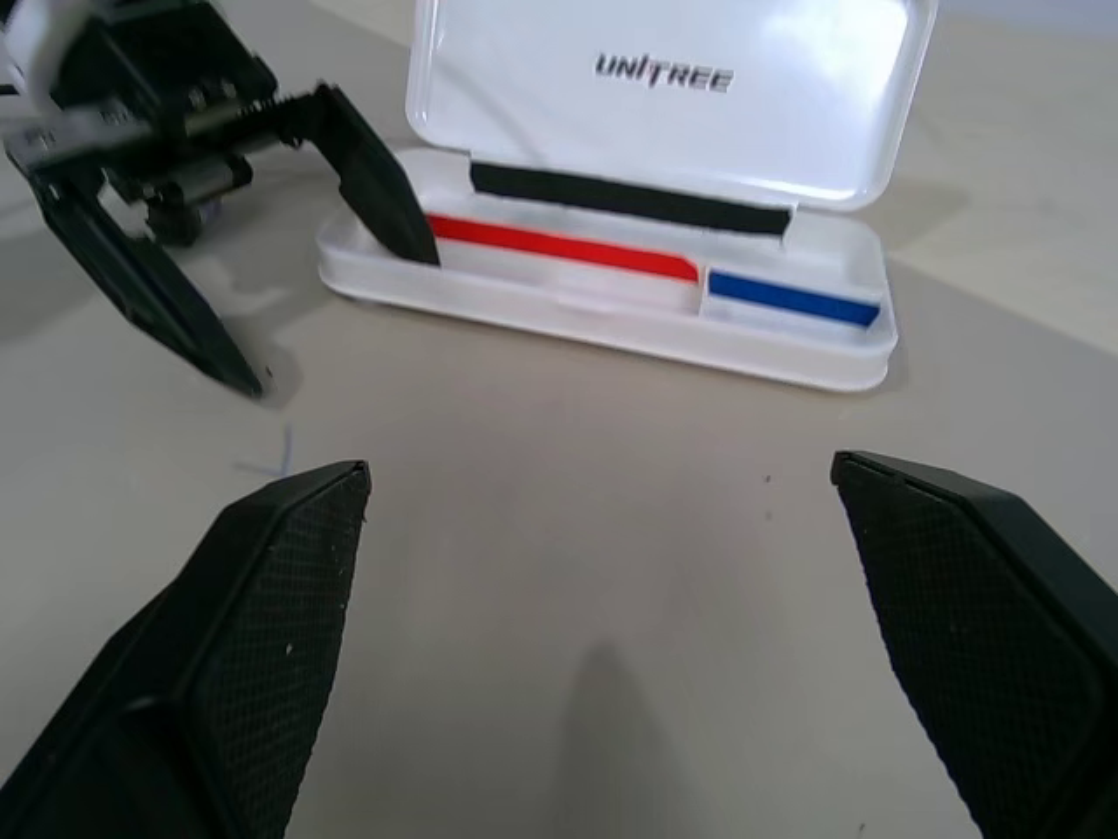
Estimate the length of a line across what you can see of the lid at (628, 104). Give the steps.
True span ≈ 19.4 cm
Endpoints: (407, 104), (909, 104)
Span in the image = 909 − 407 = 502 px
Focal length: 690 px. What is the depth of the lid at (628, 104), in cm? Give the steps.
Distance = focal length × true span ÷ span in the image = 690 × 19.4 ÷ 502 = 26.7 cm
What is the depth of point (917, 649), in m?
0.08
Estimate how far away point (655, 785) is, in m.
0.14
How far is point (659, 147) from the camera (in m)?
0.27
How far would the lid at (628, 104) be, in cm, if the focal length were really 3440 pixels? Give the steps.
Distance = focal length × true span ÷ span in the image = 3440 × 19.4 ÷ 502 = 132.9 cm
